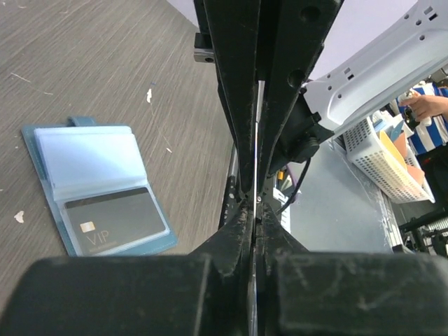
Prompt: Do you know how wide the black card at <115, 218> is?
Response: approx. 5.2 centimetres

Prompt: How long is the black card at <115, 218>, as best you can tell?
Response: approx. 8.3 centimetres

